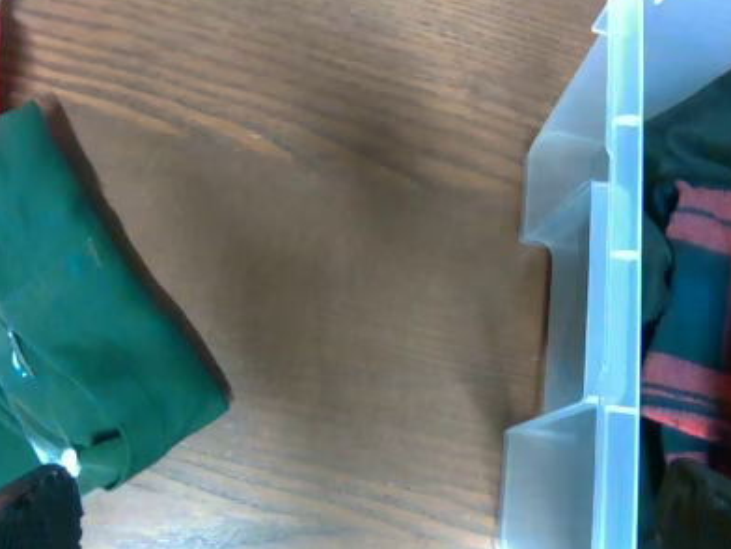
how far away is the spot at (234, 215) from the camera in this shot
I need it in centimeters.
~32.1 centimeters.
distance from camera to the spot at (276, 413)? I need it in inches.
~11.7 inches.
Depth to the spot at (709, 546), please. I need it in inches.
~3.2 inches.
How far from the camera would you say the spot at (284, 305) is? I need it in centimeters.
~31.3 centimeters.
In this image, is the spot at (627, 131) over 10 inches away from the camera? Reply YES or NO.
NO.
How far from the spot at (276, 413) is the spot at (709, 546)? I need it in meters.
~0.237 meters.
